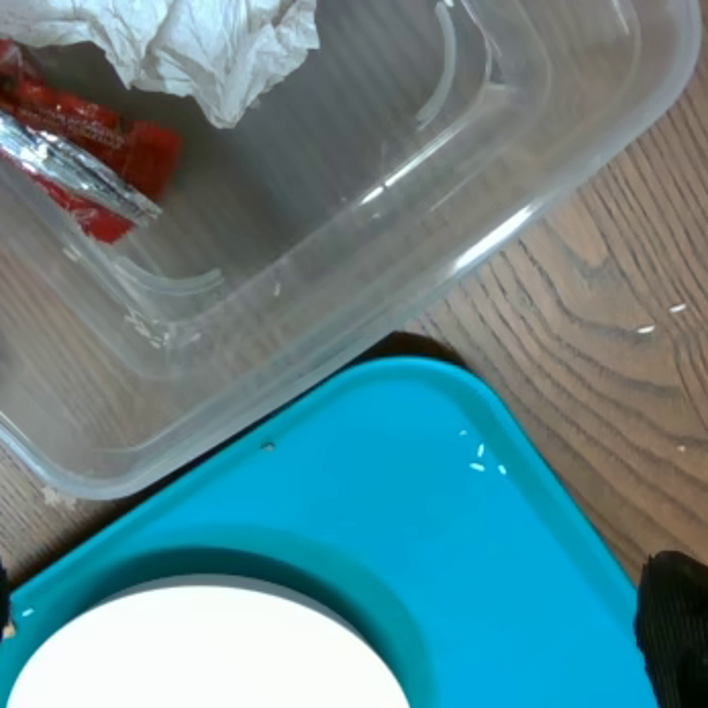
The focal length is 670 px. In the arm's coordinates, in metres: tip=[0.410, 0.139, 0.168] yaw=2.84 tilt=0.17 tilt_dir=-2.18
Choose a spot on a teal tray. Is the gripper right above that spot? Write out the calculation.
Teal tray: pixel (384, 502)
Going straight down, the gripper lands at: (302, 300)
Offset right in the image: about 0.035 m
Offset up in the image: about -0.090 m
Image right, in the arm's axes = (cos(yaw), sin(yaw)) = (cos(2.84), sin(2.84)) = (-0.955, 0.297)
Image up, in the arm's axes = (-sin(yaw), cos(yaw)) = (-0.297, -0.955)
Move = offset right * image right + offset up * image up = 0.035 * (-0.955, 0.297) + (-0.090) * (-0.297, -0.955) = (-0.007, 0.096) m
Target = tip + move = (0.410, 0.139) + (-0.007, 0.096) = (0.403, 0.235) m
Length of the move = sqrt((-0.007)^2 + 0.096^2) = 0.096 m
Lined up (within 0.02 m)? 0.096 >= 0.02, so no
